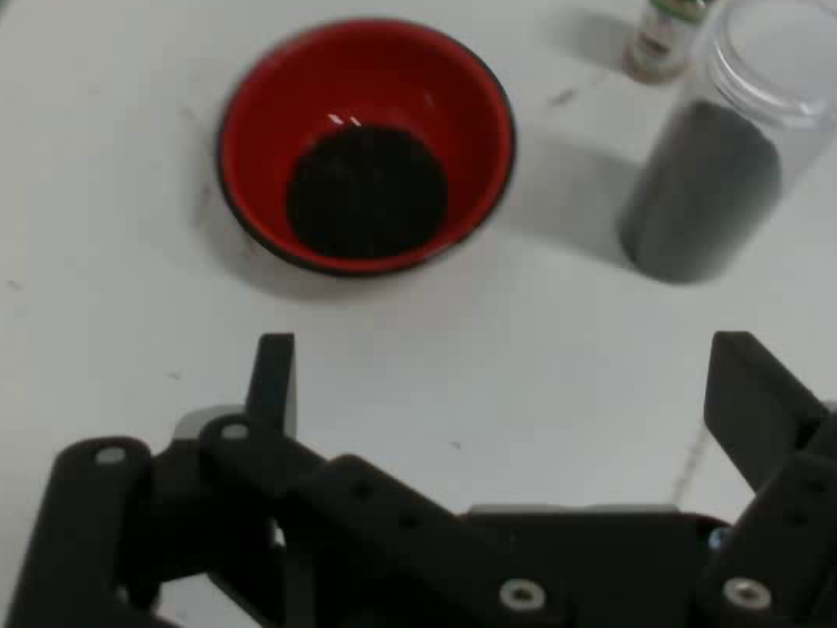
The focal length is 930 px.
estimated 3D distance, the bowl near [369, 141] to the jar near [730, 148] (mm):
210
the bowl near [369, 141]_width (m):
0.151
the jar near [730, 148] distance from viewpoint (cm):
38.1
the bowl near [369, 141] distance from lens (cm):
53.4
